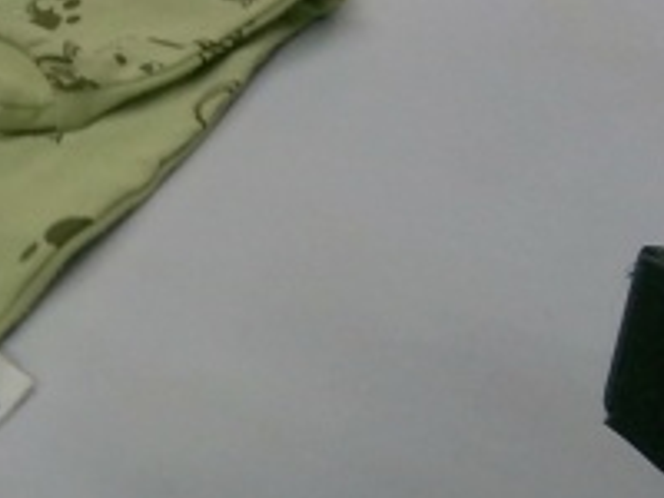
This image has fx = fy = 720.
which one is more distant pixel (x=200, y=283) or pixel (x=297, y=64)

Pixel (x=297, y=64).

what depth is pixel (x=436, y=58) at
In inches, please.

10.2 inches.

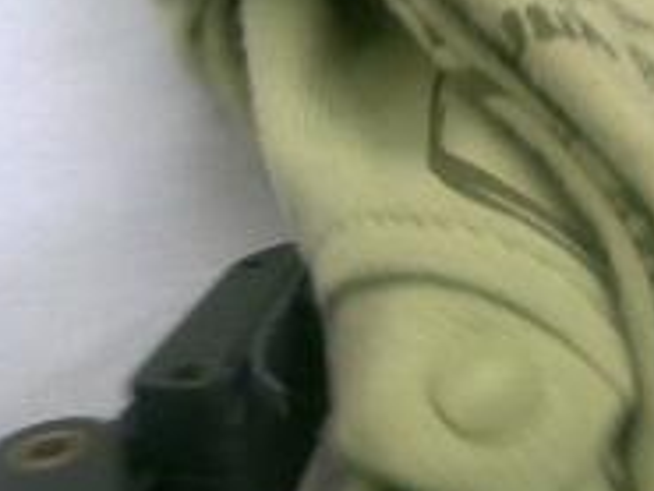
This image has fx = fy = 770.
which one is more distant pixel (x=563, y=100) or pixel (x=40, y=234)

Pixel (x=40, y=234).

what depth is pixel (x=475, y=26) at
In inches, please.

3.1 inches.

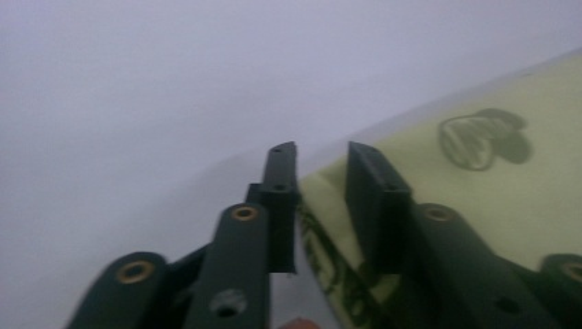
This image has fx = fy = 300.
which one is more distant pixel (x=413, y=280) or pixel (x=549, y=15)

Pixel (x=549, y=15).

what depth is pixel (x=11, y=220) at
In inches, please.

4.0 inches.

